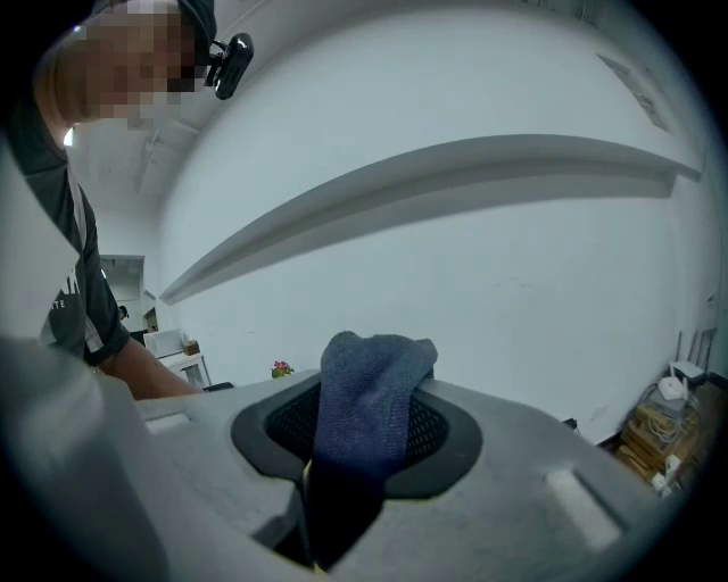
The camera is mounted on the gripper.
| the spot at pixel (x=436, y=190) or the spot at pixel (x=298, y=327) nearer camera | The spot at pixel (x=436, y=190). |
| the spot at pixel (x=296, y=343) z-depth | 77.1 cm. |
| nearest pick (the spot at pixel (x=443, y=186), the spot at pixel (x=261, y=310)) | The spot at pixel (x=443, y=186). |
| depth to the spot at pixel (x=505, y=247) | 45.1 cm. |
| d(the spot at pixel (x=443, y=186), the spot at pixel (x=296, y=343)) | 89.4 cm. |
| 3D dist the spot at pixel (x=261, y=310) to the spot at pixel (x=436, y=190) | 98.6 cm. |
